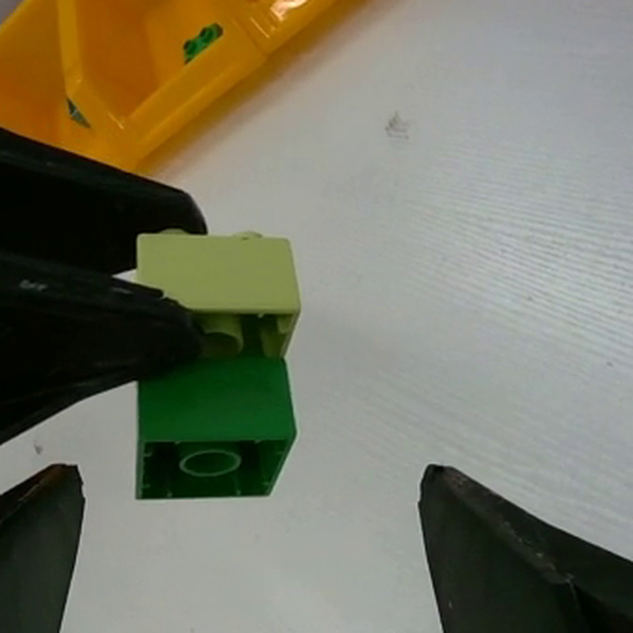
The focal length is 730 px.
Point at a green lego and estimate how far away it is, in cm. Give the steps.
Pixel: (214, 418)
Edges: (140, 429), (294, 425)
Size in pixels = sqrt((294 - 140)^2 + (429 - 425)^2) = 154 px
Real size ≈ 3.0 cm
Distance from the camera = focal length * real size / size in pixels = 730 * 3.0 / 154 = 14.2 cm
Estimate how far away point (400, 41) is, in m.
0.423
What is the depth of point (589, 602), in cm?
7.7
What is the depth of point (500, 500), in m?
0.119
